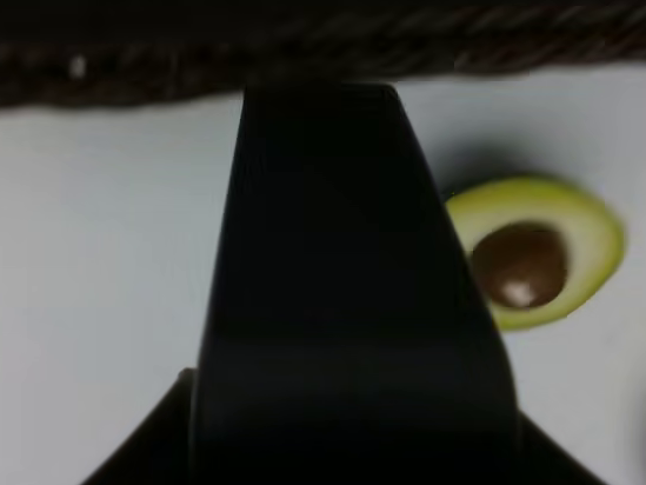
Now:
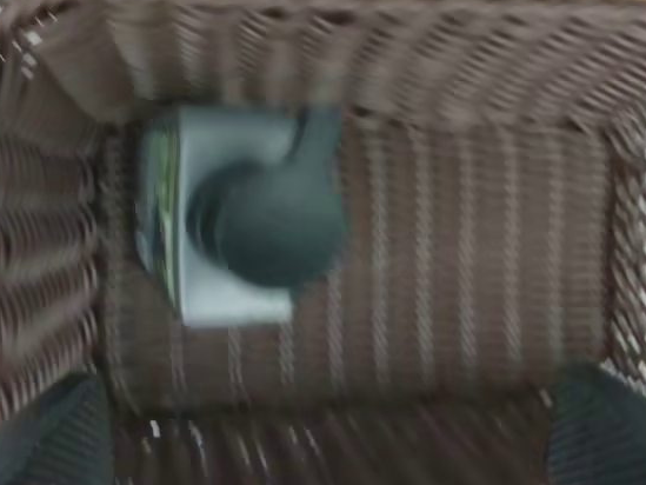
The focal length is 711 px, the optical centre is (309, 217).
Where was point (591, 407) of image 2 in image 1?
on the gripper
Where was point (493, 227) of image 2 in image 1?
out of view
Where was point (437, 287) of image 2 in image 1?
out of view
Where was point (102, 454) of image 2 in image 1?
on the gripper
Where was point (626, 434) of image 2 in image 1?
on the gripper
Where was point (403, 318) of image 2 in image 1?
out of view
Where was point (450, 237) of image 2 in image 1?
out of view
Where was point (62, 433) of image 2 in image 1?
on the gripper
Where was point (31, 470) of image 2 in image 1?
on the gripper
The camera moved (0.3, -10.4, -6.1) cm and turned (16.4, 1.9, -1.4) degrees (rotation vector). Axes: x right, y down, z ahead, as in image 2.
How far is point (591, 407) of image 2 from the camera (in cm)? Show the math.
In image 1: it moves with the camera, so can't triangulate
Depth ≈ 10.6 cm
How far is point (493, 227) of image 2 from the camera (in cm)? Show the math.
In image 1: out of view, so can't triangulate
Depth ≈ 33.7 cm
